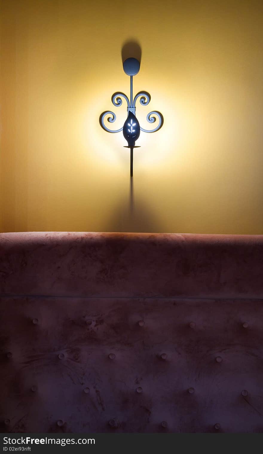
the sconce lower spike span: 0.12 metres
